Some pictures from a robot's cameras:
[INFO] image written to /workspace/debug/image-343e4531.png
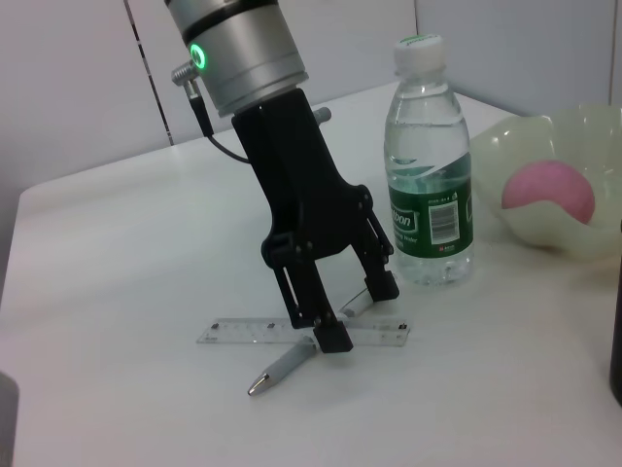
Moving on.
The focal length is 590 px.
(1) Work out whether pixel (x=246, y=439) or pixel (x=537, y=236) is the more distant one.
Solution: That's pixel (x=537, y=236).
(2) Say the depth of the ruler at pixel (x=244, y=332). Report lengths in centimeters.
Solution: It's roughly 44.4 cm from the lens.
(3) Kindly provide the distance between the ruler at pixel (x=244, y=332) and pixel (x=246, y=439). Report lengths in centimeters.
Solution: Around 10.4 cm.
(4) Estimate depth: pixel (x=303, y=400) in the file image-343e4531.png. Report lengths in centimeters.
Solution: The camera is 37.3 cm from pixel (x=303, y=400) in the file image-343e4531.png.
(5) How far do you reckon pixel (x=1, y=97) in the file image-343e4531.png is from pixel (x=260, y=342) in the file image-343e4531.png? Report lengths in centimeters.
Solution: About 54.0 cm apart.
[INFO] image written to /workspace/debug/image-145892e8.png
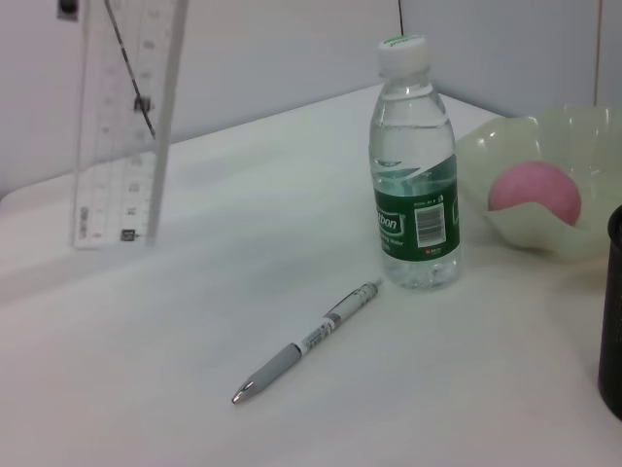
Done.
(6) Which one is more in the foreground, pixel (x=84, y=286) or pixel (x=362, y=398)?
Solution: Pixel (x=362, y=398), I think.
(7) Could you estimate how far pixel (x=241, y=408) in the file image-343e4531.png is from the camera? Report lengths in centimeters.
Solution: Depth: 37.7 cm.
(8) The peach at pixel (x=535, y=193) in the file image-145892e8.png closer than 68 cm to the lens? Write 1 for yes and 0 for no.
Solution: 1
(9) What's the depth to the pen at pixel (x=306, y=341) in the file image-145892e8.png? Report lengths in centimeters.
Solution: I'd estimate 40.4 cm.
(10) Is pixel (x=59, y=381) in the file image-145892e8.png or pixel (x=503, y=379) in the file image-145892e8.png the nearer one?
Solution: It's pixel (x=503, y=379) in the file image-145892e8.png.
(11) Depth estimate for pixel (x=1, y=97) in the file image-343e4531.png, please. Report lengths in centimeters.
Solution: Looks like 74.8 cm.
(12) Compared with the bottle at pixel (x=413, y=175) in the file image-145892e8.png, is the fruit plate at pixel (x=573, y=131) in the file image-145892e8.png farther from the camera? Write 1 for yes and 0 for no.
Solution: 1
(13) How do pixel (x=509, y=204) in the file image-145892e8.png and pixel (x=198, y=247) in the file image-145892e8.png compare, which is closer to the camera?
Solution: That's pixel (x=509, y=204) in the file image-145892e8.png.
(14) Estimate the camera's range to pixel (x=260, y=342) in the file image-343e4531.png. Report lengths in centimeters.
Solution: That's 42.9 cm.
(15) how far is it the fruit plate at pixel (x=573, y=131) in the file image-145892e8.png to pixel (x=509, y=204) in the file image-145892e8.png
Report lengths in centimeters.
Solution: Around 14.9 cm.
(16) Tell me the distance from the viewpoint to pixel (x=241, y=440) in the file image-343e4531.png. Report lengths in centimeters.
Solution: Looks like 35.3 cm.
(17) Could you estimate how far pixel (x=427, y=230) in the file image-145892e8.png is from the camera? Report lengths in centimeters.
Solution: Roughly 41.5 cm from the viewpoint.
